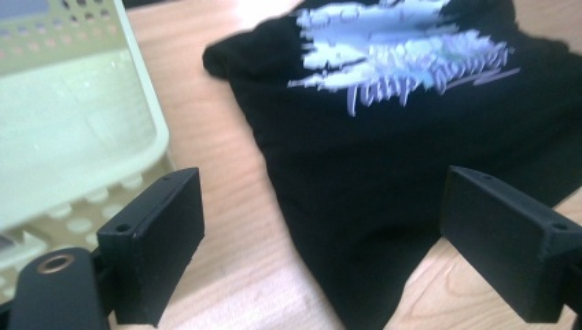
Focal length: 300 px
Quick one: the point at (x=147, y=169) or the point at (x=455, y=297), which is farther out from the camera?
point at (x=455, y=297)
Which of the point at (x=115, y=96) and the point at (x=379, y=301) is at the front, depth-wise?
point at (x=379, y=301)
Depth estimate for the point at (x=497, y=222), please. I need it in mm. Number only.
72
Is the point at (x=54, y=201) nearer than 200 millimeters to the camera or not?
Yes
